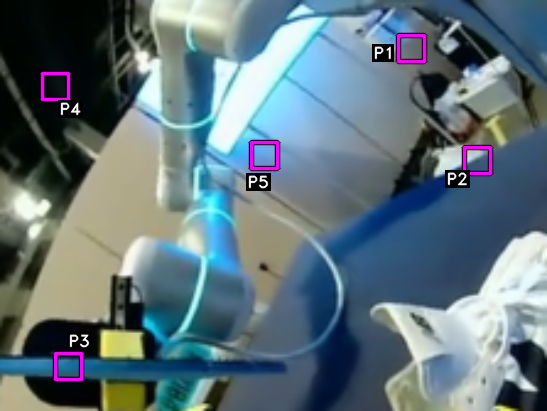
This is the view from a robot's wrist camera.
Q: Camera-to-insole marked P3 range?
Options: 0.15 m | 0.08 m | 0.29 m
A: 0.15 m
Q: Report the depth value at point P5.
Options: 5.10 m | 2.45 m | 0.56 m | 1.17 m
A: 2.45 m
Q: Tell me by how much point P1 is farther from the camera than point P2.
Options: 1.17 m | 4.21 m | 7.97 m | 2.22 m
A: 2.22 m
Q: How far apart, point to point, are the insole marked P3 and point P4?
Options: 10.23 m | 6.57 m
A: 6.57 m
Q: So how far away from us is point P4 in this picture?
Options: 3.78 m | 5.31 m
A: 5.31 m
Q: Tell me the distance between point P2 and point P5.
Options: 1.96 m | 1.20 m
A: 1.96 m
